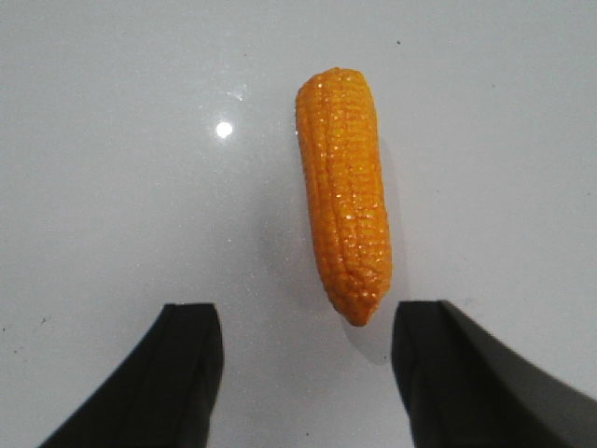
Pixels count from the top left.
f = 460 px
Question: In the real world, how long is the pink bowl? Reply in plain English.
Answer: This image doesn't seem to have a pink bowl in it.

Question: need width of the corn
Reply in plain English.
Answer: Side to side, the width of the corn is about 3.7 centimeters.

